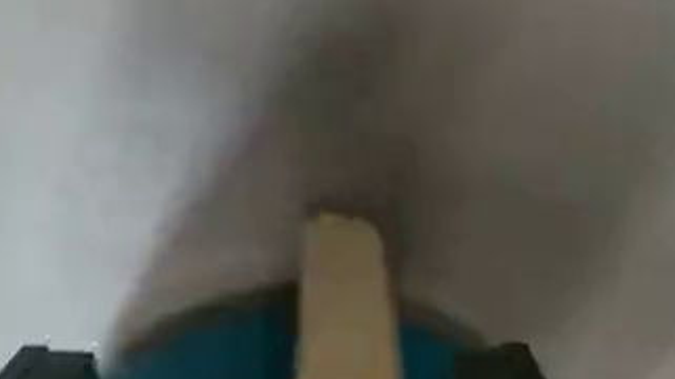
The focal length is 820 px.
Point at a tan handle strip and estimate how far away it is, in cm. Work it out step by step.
Location: (339, 363)
Edges: (295, 361), (400, 365)
Span in pixels = sqrt((400 - 295)**2 + (365 - 361)**2) = 105 px
Real span ~ 3.5 cm
Depth = focal length * real span / span in pixels = 820 * 3.5 / 105 = 27.3 cm
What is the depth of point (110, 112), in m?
0.320
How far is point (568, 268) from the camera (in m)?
0.363
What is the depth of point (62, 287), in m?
0.362
